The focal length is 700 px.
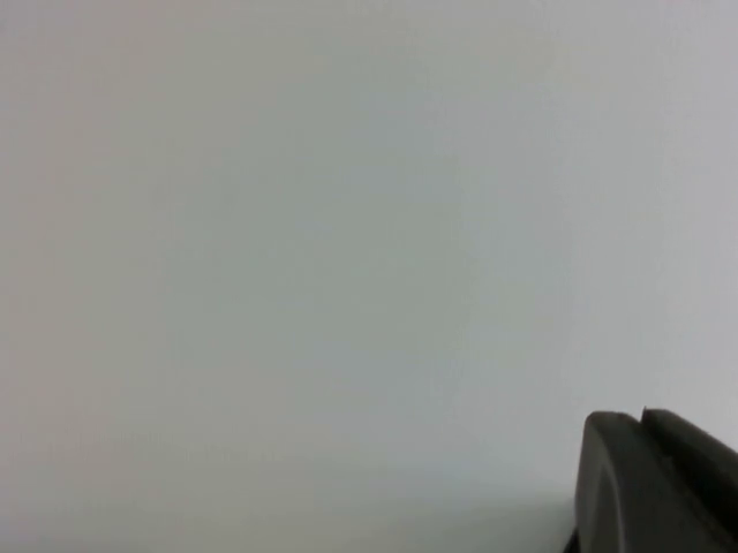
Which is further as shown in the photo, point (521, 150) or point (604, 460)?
point (521, 150)

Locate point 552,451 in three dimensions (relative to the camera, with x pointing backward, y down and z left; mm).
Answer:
(-571, 136, -147)

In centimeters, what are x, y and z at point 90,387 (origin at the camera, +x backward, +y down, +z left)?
(-60.3, 9.0, 23.9)

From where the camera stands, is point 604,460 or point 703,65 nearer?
point 604,460

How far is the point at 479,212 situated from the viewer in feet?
1.813

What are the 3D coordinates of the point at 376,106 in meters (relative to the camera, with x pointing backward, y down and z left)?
(-0.551, -0.138, -0.004)

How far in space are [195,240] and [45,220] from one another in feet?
0.422

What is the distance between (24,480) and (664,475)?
0.650 metres

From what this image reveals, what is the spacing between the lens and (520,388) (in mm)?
567

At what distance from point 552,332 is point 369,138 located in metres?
0.212

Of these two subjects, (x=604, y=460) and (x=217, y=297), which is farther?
(x=217, y=297)

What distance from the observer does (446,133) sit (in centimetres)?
54.8

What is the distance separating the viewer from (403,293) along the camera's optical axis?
56.7cm

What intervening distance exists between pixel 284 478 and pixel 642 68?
1.417 feet

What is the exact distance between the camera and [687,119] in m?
0.529

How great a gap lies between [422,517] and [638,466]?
0.525 metres

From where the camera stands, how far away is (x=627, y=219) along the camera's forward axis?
1.778 feet

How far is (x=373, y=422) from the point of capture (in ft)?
1.911

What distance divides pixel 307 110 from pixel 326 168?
0.158 ft

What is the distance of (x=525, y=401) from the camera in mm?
568

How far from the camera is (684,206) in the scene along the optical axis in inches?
21.18
